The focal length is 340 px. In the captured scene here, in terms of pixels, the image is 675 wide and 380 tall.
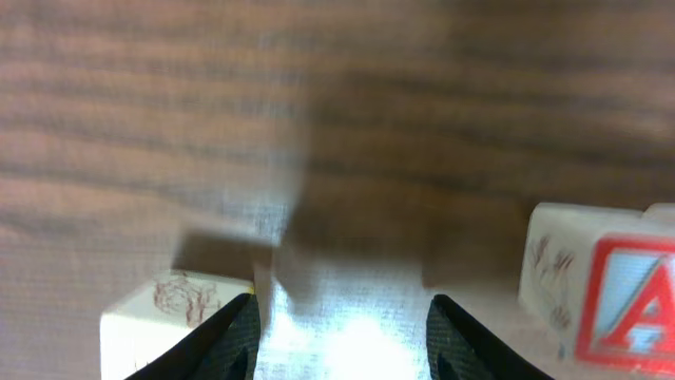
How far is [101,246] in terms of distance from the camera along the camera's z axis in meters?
0.116

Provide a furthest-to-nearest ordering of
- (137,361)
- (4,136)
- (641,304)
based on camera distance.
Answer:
1. (4,136)
2. (137,361)
3. (641,304)

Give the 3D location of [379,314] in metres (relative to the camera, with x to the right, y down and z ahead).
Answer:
(0.013, 0.040, 0.110)

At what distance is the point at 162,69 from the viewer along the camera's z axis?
10.4cm

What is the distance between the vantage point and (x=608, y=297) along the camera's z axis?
7.2 cm

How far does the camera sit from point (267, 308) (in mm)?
113

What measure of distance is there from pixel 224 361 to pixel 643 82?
0.411 feet

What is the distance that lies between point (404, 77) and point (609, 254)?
0.065 meters

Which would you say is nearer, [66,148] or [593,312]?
[593,312]

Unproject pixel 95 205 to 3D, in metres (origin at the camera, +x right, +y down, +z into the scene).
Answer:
(-0.082, 0.005, 0.114)

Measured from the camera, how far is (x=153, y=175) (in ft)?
0.361

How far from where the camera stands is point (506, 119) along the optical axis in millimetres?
96

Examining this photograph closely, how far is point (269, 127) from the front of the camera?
0.340 feet

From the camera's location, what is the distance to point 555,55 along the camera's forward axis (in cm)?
9.2

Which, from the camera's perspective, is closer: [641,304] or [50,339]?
[641,304]

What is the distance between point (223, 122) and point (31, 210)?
77 millimetres

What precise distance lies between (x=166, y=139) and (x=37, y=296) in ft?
0.254

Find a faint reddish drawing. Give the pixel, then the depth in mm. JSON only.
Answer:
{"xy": [188, 299], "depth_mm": 101}
